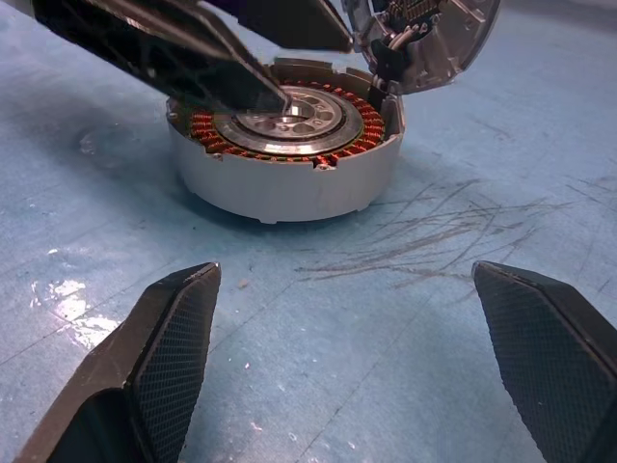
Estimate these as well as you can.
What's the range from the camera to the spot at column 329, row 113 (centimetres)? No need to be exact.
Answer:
16 centimetres or so.
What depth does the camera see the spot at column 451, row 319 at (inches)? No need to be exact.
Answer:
Close to 5 inches.
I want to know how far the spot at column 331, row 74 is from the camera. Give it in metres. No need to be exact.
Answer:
Looks like 0.18 metres.
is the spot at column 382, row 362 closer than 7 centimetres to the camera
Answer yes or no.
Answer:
no
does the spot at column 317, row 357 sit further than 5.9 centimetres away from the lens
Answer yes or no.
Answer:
yes
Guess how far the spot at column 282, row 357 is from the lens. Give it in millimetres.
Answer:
114 millimetres.
